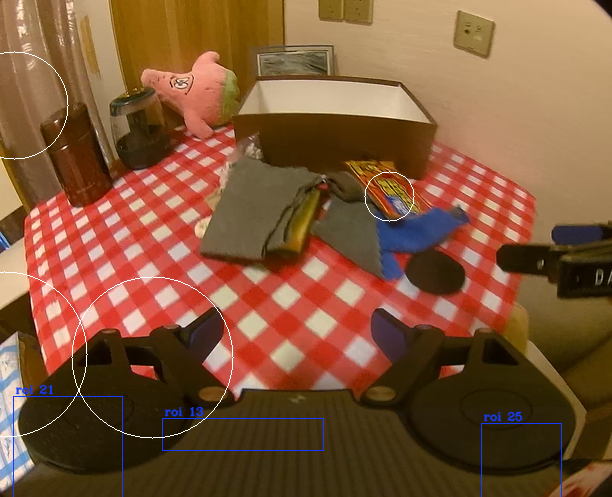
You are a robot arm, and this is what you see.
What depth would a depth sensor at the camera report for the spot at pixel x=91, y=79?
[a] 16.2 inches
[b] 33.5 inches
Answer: [b]
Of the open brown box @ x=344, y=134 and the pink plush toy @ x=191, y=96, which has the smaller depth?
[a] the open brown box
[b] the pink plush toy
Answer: [a]
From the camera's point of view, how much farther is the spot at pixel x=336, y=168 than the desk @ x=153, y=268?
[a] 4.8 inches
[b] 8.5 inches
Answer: [a]
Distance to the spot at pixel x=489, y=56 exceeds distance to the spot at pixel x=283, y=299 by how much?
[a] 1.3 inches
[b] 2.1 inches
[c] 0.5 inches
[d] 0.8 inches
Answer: [b]
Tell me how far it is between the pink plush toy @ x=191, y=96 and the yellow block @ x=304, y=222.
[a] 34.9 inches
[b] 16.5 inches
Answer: [b]
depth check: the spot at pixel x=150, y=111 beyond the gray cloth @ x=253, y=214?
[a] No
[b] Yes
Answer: [b]
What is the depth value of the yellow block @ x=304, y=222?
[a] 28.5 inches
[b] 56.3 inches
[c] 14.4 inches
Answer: [c]
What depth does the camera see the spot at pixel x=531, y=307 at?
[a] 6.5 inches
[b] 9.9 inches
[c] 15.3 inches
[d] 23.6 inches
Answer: [d]
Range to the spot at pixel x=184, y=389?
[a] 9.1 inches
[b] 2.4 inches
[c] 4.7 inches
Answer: [b]
